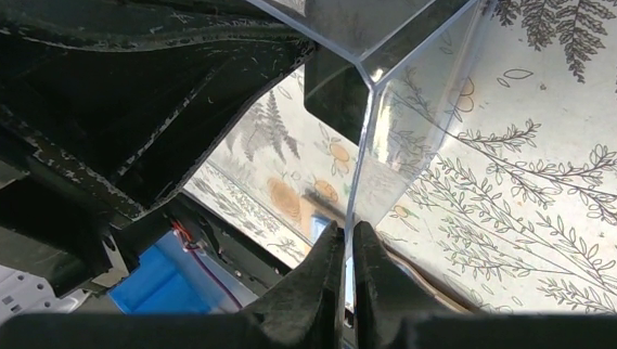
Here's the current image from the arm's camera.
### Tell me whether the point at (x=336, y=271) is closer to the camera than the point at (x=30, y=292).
yes

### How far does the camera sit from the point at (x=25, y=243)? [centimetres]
11.2 cm

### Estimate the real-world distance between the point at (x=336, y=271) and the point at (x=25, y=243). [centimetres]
7.1 cm

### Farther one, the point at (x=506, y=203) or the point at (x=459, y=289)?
the point at (x=459, y=289)

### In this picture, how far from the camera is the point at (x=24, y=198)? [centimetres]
11.5 cm

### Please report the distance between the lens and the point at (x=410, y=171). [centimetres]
19.4 cm

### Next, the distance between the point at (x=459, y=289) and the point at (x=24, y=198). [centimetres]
20.4 cm

